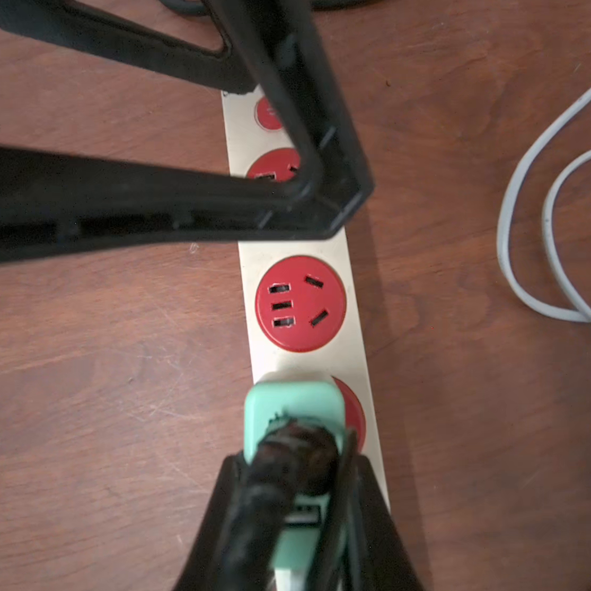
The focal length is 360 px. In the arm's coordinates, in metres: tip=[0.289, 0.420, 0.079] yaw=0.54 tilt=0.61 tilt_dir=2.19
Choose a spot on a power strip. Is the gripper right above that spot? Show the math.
Power strip: at (256, 134)
Spot straight below the gripper: (300, 480)
Gap right in the picture: about -0.023 m
Gap up in the picture: about 0.114 m
Picture right, in the arm's axes = (cos(yaw), sin(yaw)) = (cos(0.54), sin(0.54)) = (0.858, 0.514)
Picture up, in the arm's axes = (-sin(yaw), cos(yaw)) = (-0.514, 0.858)
Move = gap right * picture right + gap up * picture up = -0.023 * (0.858, 0.514) + 0.114 * (-0.514, 0.858) = (-0.078, 0.086) m
New position = tip + move = (0.289, 0.420) + (-0.078, 0.086) = (0.211, 0.506) m
Length of the move = sqrt((-0.078)^2 + 0.086^2) = 0.116 m
Lined up (within 0.02 m)? 0.116 >= 0.02, so no
